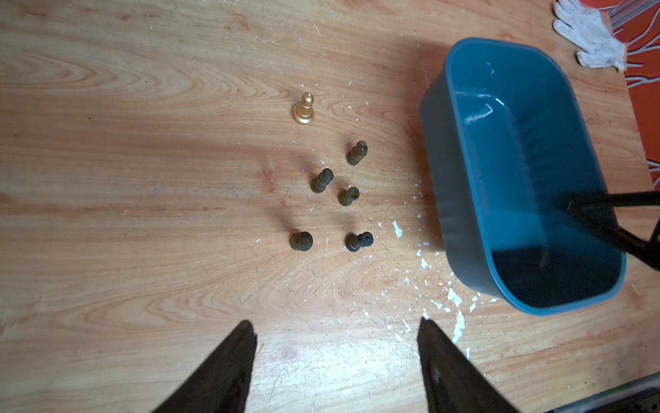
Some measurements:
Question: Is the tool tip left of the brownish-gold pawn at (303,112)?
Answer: No.

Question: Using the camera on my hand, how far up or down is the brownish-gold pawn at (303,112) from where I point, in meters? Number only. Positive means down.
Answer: -0.053

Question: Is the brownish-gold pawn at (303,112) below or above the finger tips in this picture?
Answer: Above.

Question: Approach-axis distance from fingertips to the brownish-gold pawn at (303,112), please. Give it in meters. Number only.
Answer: 0.212

